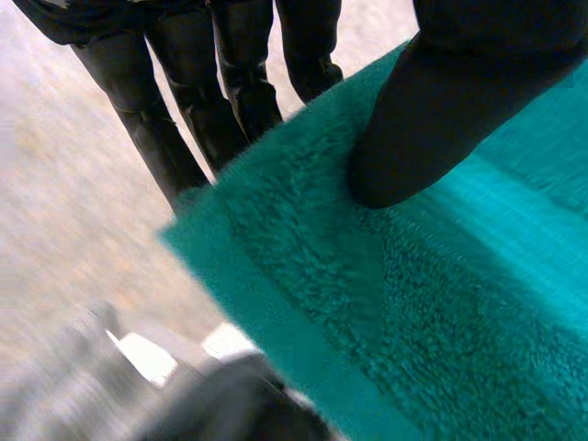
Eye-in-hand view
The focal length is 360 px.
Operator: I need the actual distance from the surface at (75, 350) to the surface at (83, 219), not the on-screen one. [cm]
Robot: It's about 28.9 cm.
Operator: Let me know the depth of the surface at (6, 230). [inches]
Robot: Approximately 19.8 in.
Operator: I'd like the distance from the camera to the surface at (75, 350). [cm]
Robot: About 30.5 cm from the camera.
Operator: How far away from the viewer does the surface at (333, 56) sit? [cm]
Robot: It's roughly 65.6 cm from the lens.
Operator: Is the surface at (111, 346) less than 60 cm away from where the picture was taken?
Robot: Yep.
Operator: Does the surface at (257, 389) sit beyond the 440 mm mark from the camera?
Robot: Nope.
